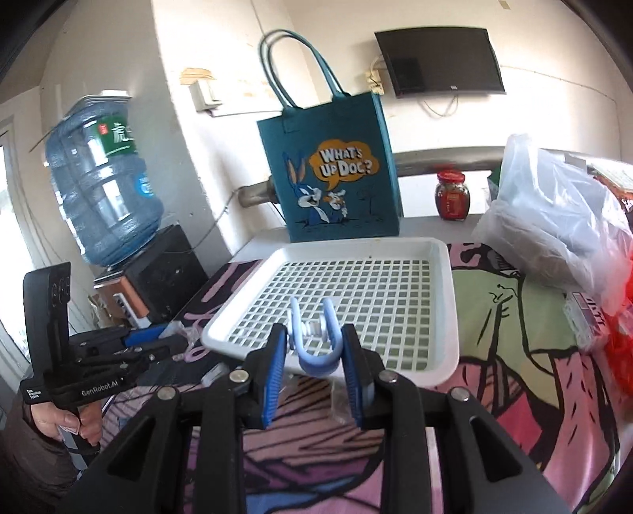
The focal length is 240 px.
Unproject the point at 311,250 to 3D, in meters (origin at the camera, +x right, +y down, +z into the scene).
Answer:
(-0.004, -0.030, 0.445)

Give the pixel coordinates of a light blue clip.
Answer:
(315, 338)

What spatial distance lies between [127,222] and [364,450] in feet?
1.86

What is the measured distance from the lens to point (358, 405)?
0.07 meters

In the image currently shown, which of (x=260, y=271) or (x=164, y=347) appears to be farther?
(x=260, y=271)

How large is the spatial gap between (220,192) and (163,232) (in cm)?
18.3

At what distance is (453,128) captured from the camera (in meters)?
1.14

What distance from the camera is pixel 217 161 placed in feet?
1.86

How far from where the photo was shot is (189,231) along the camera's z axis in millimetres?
616

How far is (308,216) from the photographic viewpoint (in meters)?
0.54

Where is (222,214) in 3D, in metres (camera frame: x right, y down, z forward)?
(-0.237, -0.137, 0.590)

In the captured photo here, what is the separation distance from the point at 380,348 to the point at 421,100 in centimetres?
151.5

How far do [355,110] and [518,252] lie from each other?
36.5 centimetres

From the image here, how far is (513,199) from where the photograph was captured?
0.947ft

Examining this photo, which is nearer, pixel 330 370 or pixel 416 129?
pixel 330 370

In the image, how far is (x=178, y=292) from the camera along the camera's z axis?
0.53 m

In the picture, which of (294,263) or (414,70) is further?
(414,70)

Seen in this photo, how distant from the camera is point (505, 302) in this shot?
237 mm
